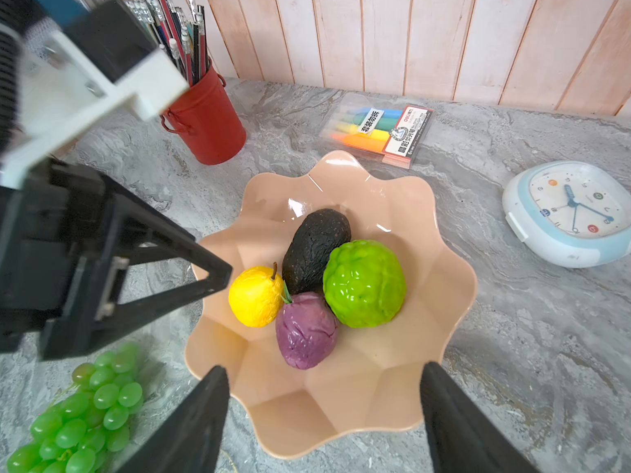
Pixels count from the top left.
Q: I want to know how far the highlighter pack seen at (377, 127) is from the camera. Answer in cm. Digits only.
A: 38.3
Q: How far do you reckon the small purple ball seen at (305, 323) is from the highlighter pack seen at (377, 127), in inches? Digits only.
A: 10.7
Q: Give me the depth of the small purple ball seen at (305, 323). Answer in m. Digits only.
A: 0.223
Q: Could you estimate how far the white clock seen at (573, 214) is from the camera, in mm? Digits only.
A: 253
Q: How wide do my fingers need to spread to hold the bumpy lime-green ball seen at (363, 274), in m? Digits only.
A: 0.067
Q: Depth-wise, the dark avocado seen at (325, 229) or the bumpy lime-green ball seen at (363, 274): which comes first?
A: bumpy lime-green ball
